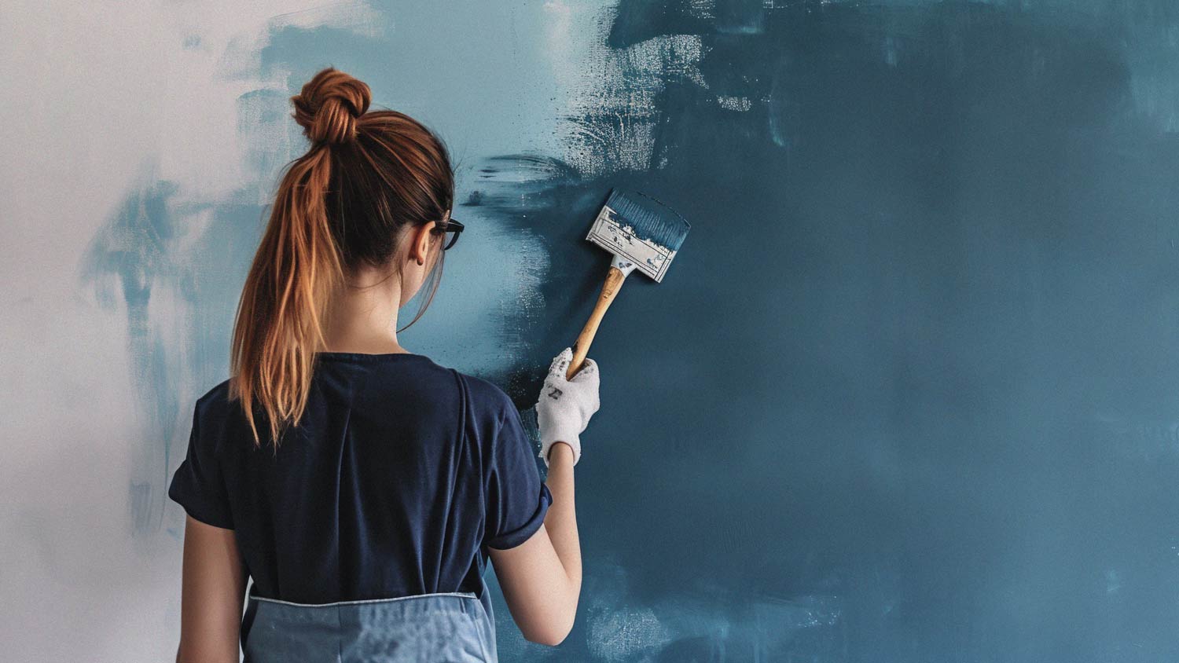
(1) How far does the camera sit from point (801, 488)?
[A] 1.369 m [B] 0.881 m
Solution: A
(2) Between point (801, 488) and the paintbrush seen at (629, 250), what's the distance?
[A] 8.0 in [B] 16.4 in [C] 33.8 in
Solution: B
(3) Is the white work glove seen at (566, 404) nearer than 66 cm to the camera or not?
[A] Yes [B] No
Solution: B
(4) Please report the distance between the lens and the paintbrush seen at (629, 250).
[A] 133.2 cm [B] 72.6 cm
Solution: A
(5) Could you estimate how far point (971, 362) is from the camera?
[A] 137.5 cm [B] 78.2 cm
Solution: A
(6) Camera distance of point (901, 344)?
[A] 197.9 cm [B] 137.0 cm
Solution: B
